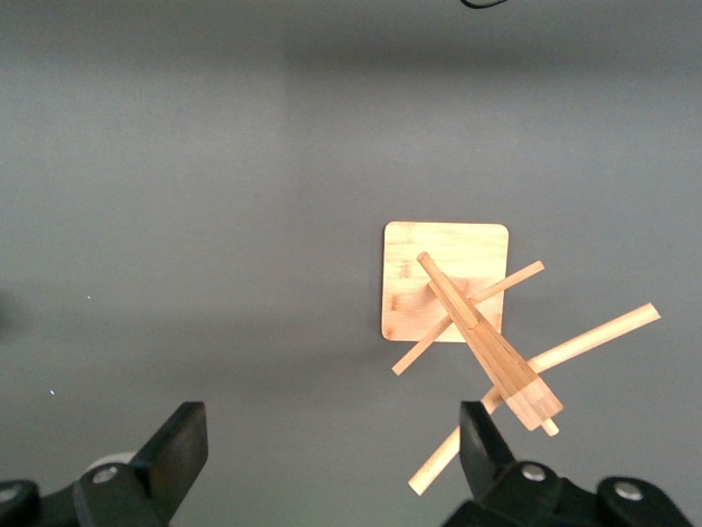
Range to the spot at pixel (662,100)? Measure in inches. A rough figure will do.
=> 22 in
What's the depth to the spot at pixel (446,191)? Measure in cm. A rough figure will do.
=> 57 cm
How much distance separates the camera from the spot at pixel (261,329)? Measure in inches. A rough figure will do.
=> 24 in
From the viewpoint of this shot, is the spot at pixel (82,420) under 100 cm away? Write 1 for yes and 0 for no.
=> 1
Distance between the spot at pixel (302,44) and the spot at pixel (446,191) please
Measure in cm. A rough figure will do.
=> 26 cm
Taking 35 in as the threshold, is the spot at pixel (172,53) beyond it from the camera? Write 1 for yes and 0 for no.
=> 0
